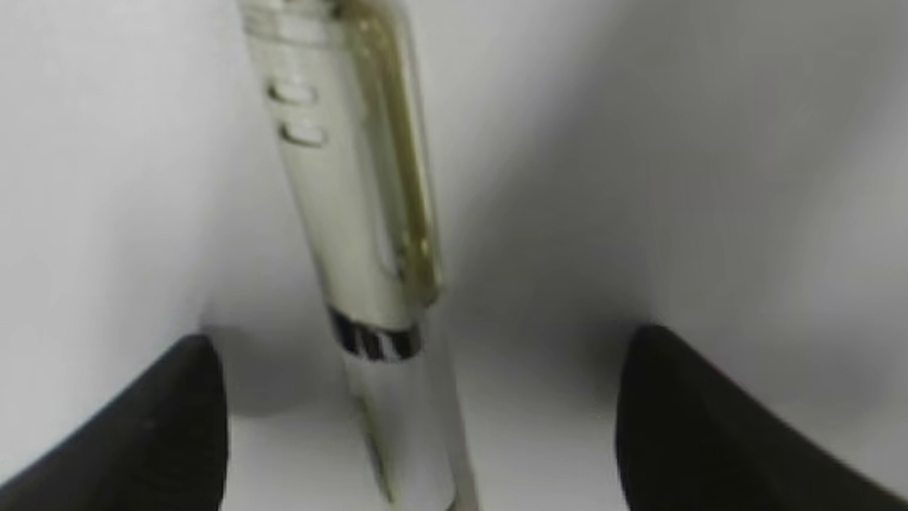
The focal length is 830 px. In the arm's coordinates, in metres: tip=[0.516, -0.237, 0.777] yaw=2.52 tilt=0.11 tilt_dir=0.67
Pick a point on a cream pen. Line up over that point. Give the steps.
Cream pen: at (371, 273)
Spot straight below the gripper: (425, 398)
Error right in the picture ≈ -0.006 m
Error up in the picture ≈ 0.026 m
Picture right, in the arm's axes = (cos(yaw), sin(yaw)) = (cos(2.52), sin(2.52)) = (-0.813, 0.582)
Picture up, in the arm's axes = (-sin(yaw), cos(yaw)) = (-0.582, -0.813)
Move = error right · picture right + error up · picture up = -0.006 · (-0.813, 0.582) + 0.026 · (-0.582, -0.813) = (-0.010, -0.025) m
Target = tip + move = (0.516, -0.237) + (-0.010, -0.025) = (0.506, -0.262) m
Length of the move = √((-0.010)² + (-0.025)²) = 0.027 m
Lined up before the move (within 0.02 m)? 0.027 ≥ 0.02, so no
